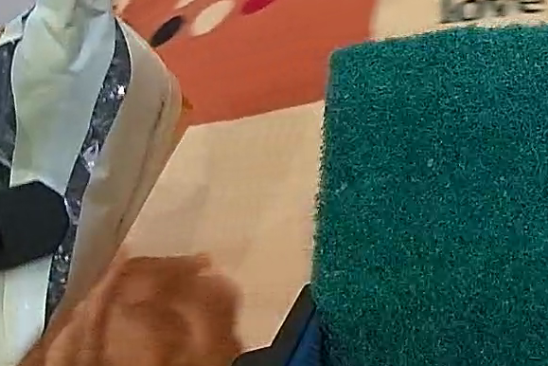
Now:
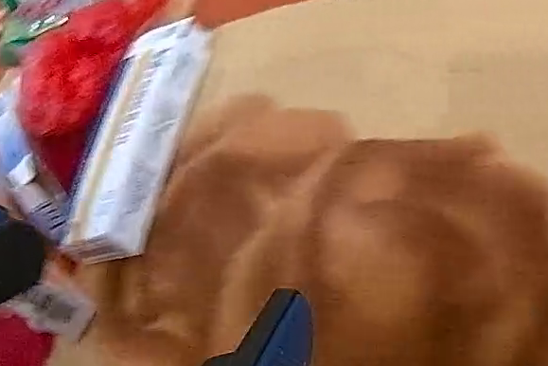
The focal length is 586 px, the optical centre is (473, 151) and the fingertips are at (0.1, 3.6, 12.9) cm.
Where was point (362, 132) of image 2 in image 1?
[136, 251]
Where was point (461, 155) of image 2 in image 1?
[189, 269]
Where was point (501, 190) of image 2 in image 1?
[208, 294]
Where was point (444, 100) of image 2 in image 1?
[188, 226]
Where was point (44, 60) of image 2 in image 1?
out of view
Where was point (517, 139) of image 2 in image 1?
[224, 256]
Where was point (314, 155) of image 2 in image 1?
[105, 268]
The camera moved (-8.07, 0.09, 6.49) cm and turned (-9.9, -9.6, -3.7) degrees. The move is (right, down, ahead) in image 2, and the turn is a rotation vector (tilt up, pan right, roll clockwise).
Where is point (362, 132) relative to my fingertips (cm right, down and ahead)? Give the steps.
Same point in image 1: (136, 251)
Lens distortion: too large to triangulate
Estimated depth ≈ 20.6 cm
Right of the camera = (x - centre x) * depth / focal length = (362 - 473) * 20.6 / 586 = -3.9 cm
Down from the camera = (y - centre y) * depth / focal length = (132 - 151) * 20.6 / 586 = -0.7 cm
Offset = (right, down, depth) - fingertips = (-3.9, -0.7, 20.6) - (0.1, 3.6, 12.9) = (-4.0, -4.3, 7.7) cm
Would the fingertips close on that exact spot? no
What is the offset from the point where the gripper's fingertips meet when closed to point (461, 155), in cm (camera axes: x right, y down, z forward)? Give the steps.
Same point in image 1: (189, 269)
Lens distortion: too large to triangulate
Estimated depth ≈ 18.7 cm
Right of the camera = (x - centre x) * depth / focal length = (461 - 473) * 18.7 / 586 = -0.4 cm
Down from the camera = (y - centre y) * depth / focal length = (155 - 151) * 18.7 / 586 = 0.1 cm
Offset = (right, down, depth) - fingertips = (-0.4, 0.1, 18.7) - (0.1, 3.6, 12.9) = (-0.5, -3.5, 5.8) cm
Would the fingertips close on that exact spot? no
